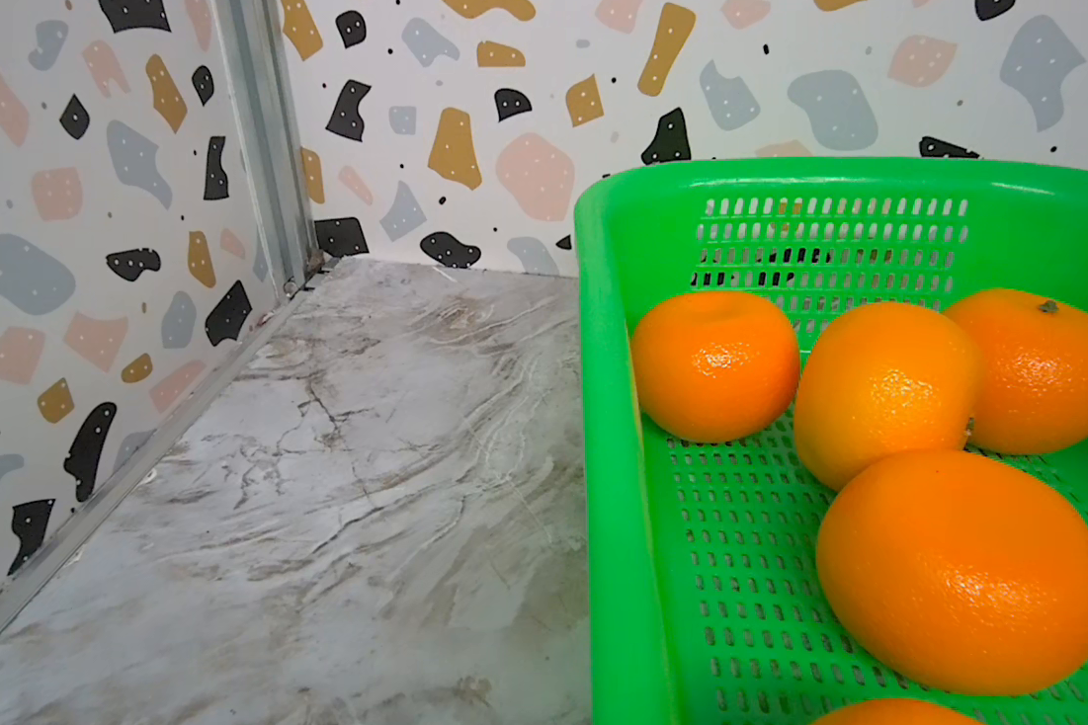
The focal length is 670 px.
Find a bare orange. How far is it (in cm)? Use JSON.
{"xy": [711, 347], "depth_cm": 28.6}
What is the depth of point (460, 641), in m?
0.246
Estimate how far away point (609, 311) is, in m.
0.222
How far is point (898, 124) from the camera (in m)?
0.400
